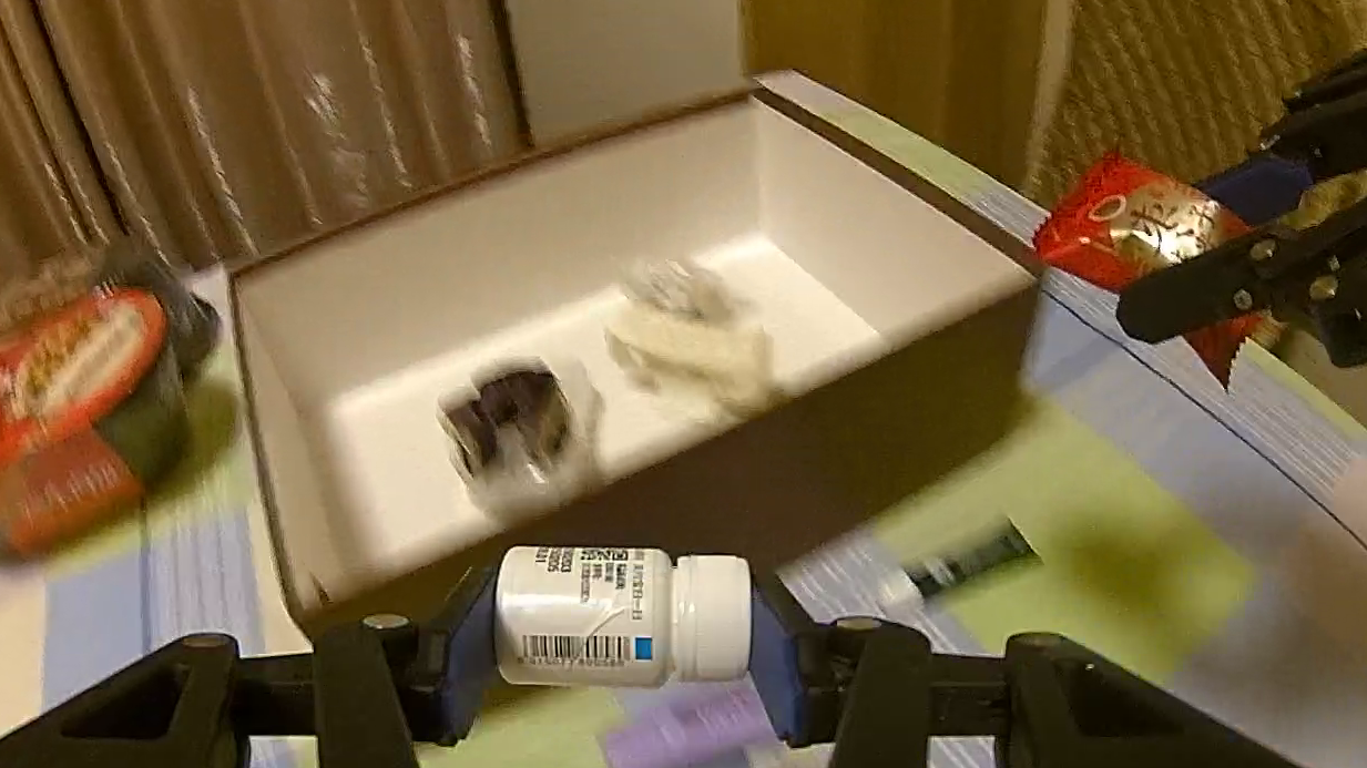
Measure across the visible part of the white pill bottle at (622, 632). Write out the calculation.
Actual size ≈ 2.5 cm
Edges: (621, 686), (624, 549)
Size in the image = √((624 − 621)² + (686 − 549)²) = 137 px
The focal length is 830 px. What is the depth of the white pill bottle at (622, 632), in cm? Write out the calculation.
Distance from the camera = focal length × actual size ÷ size in the image = 830 × 2.5 ÷ 137 = 15.1 cm
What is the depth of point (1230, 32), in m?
0.66
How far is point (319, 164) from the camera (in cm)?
149.1
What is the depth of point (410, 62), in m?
1.43
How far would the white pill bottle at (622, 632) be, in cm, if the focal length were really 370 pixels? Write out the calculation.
Distance from the camera = focal length × actual size ÷ size in the image = 370 × 2.5 ÷ 137 = 6.8 cm
